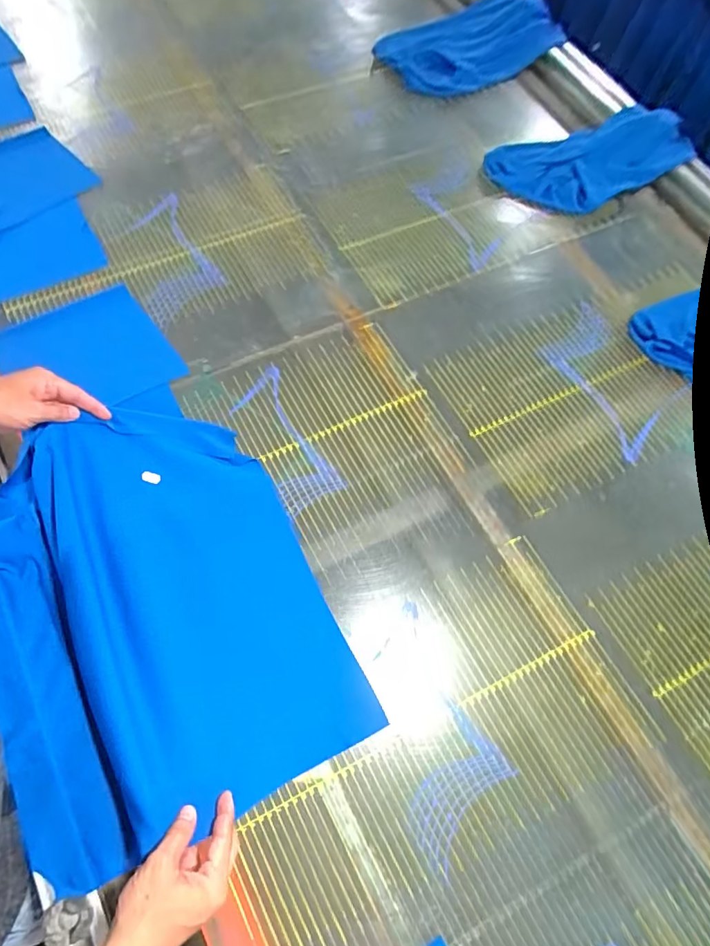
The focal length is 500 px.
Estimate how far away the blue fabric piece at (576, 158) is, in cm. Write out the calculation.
Edge pixels: (485, 178), (679, 120)
Real span ≈ 37.4 cm
Apparent span = sqrt((679 - 485)^2 + (178 - 120)^2) = 202 px
Depth = focal length * real span / apparent span = 500 * 37.4 / 202 = 92.6 cm
